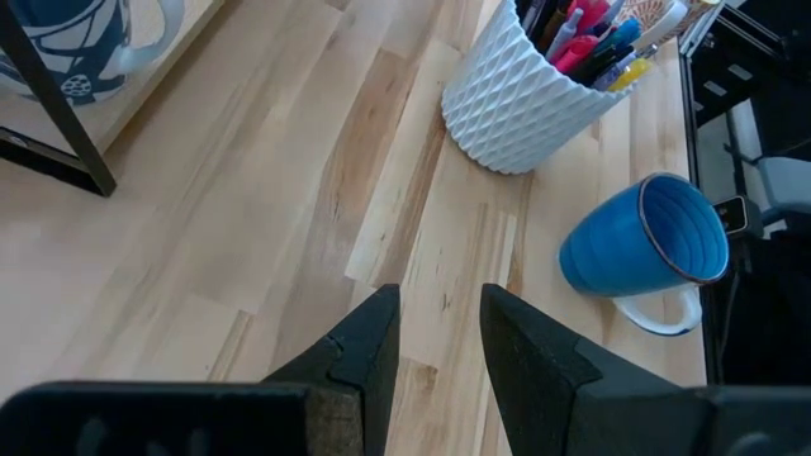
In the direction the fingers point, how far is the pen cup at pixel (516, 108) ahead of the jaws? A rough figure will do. 9 inches
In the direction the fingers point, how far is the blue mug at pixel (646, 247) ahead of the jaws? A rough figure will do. 7 inches
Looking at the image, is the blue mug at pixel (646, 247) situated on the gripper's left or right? right
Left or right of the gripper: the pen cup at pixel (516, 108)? right
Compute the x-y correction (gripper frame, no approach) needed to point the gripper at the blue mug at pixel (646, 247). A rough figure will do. 6 inches to the right, 2 inches down
